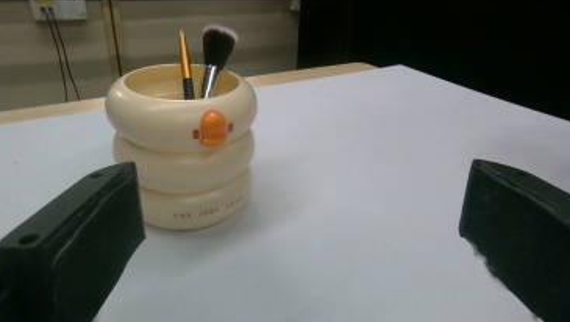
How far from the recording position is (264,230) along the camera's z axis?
255 mm

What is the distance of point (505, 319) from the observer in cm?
21.2

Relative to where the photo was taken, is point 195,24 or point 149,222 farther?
point 195,24

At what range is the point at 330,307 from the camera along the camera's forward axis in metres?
0.21

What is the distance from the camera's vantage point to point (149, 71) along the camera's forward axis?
249 mm

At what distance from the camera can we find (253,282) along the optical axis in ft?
0.70

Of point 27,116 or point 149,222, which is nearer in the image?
point 149,222

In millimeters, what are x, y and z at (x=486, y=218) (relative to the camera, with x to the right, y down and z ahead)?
(49, 14, 84)

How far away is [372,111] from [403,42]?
3.241 ft

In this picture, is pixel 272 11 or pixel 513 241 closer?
pixel 513 241

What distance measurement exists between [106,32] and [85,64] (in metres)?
0.16

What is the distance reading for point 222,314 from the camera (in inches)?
7.60

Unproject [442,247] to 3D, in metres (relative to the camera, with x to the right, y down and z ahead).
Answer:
(0.117, 0.064, 0.259)

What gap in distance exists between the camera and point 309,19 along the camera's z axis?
1.44 metres

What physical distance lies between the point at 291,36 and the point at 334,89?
4.921 ft

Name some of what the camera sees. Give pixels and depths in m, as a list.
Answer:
- cream ringed holder (180,155): 0.211 m
- makeup brush (214,57): 0.249 m
- thin orange-handled brush (185,66): 0.257 m

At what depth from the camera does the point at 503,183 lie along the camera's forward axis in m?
0.08

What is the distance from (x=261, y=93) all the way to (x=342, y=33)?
1.18 meters
